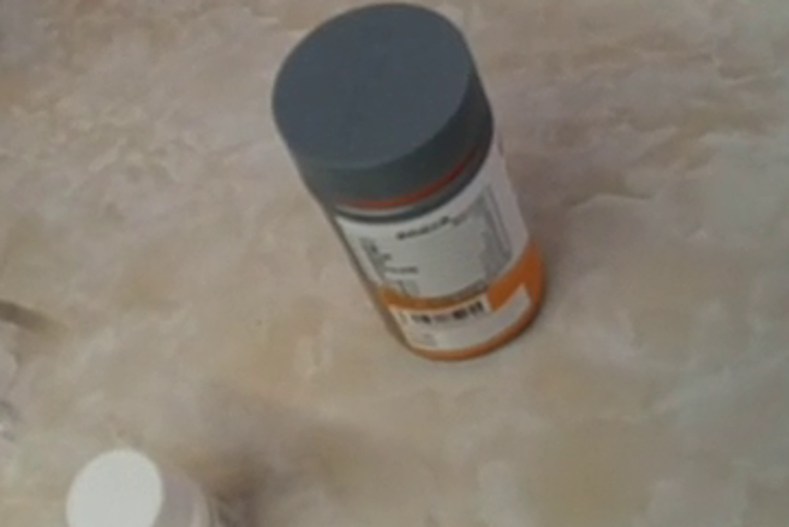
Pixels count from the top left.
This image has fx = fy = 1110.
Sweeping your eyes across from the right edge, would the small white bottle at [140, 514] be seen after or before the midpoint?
After.
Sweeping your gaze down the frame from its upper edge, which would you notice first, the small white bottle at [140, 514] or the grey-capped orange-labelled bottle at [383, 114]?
The grey-capped orange-labelled bottle.
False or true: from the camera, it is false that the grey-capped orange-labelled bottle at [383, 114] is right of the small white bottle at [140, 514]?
False.
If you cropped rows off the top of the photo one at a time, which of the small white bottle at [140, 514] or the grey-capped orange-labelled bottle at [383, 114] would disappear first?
The grey-capped orange-labelled bottle.
